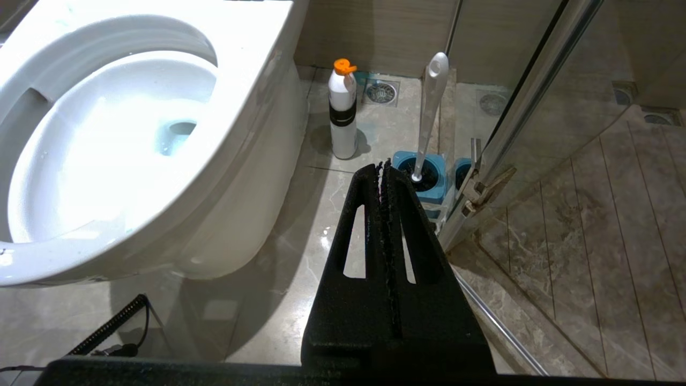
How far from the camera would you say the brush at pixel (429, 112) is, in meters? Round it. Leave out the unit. 0.48
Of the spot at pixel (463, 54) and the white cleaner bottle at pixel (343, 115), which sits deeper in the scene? spot at pixel (463, 54)
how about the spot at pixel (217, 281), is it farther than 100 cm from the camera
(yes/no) no
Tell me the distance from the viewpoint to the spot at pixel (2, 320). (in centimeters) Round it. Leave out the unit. 71
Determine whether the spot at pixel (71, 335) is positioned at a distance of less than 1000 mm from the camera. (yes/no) yes
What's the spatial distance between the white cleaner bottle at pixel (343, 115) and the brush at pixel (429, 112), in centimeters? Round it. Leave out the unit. 29
